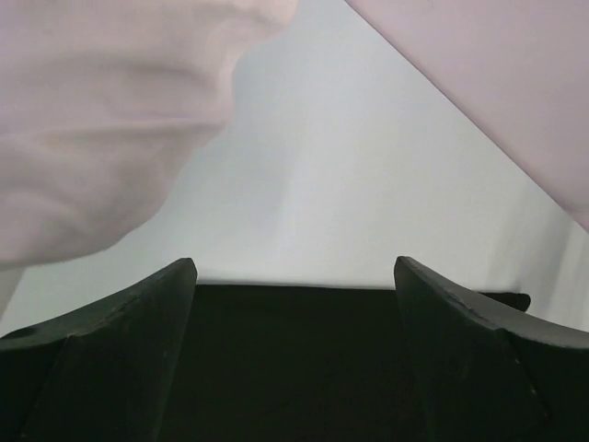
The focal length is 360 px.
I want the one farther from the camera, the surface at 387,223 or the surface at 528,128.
surface at 528,128

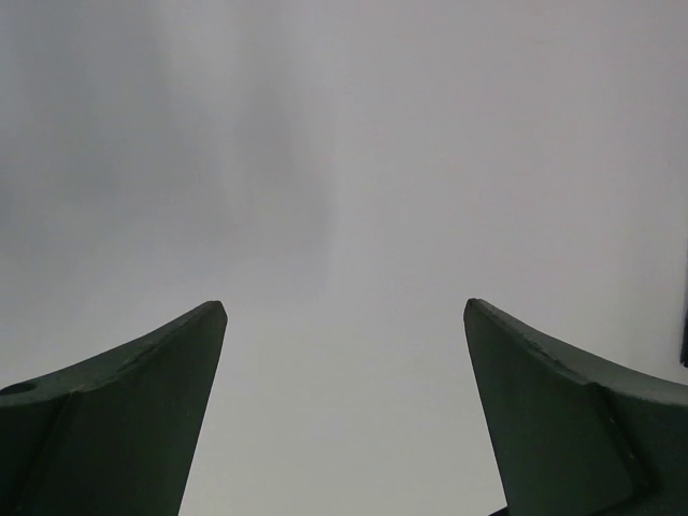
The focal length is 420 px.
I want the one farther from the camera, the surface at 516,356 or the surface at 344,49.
surface at 344,49

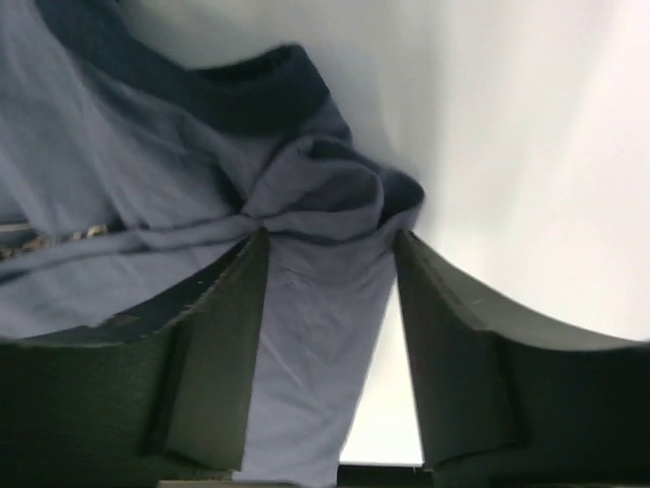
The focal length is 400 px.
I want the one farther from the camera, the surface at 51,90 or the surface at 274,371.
surface at 274,371

